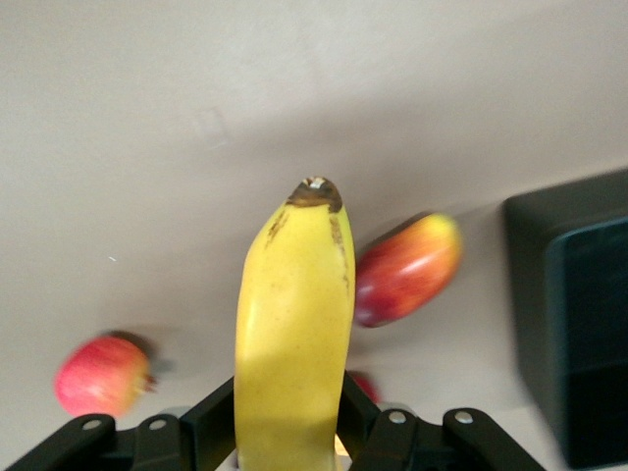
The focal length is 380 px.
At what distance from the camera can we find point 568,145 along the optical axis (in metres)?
0.321

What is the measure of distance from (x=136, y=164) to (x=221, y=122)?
0.276 ft

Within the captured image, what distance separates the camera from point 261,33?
0.289 meters

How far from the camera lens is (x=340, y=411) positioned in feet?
0.407

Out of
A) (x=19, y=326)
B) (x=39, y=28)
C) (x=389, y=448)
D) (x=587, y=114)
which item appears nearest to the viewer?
(x=389, y=448)

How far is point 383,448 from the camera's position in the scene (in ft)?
0.315

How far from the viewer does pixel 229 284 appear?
0.370m

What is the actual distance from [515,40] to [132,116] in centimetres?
31.0

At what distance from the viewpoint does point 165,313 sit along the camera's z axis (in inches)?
15.14

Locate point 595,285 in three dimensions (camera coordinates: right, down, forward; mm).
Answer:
(276, 45, 374)

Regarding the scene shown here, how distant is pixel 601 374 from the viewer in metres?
0.404

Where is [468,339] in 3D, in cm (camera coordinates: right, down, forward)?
(15.9, 10.4, 39.8)

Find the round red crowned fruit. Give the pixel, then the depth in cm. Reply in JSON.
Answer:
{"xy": [99, 375], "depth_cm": 34.6}

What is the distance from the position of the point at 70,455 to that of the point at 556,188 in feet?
1.199

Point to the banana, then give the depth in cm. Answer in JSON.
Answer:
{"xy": [295, 314], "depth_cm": 10.4}

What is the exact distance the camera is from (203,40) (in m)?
0.291

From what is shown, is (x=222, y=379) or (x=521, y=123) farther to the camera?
(x=222, y=379)

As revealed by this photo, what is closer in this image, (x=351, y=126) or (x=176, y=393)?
(x=351, y=126)

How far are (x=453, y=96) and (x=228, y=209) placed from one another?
21.3 cm
